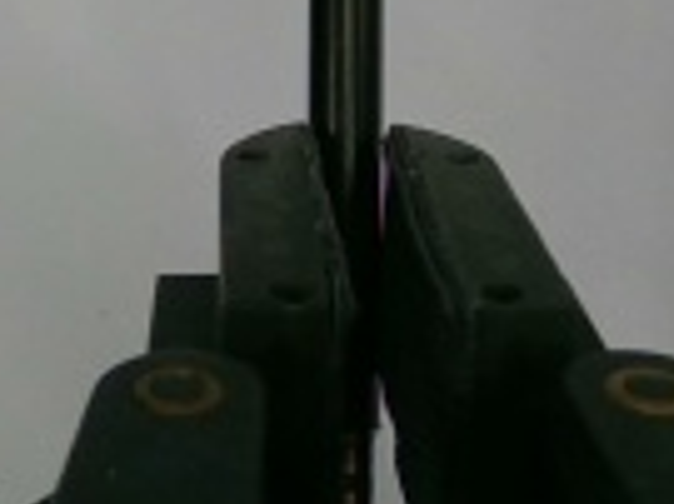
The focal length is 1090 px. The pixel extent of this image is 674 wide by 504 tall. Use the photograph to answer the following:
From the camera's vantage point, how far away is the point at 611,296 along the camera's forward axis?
0.597ft

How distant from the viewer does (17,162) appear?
189 millimetres

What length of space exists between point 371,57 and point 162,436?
0.135 feet

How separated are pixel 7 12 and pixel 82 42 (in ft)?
0.05

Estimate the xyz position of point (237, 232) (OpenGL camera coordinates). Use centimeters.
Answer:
(-0.8, 0.2, -8.6)

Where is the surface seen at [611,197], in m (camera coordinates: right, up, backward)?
(0.045, 0.009, -0.183)

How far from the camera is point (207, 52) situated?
18.9cm

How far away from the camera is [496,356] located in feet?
0.26

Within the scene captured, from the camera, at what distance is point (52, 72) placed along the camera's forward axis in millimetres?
190

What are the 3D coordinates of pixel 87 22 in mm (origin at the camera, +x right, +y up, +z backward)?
(-45, 42, -191)

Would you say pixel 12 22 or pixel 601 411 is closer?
pixel 601 411

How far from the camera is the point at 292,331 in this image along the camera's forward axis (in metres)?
0.08

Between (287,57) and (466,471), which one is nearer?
(466,471)

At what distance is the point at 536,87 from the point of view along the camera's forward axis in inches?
7.31

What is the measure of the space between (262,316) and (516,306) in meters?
0.02

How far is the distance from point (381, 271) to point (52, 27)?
0.12 meters

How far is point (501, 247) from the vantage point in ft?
0.28

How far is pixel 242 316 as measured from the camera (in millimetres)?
77

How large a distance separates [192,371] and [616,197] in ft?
0.41
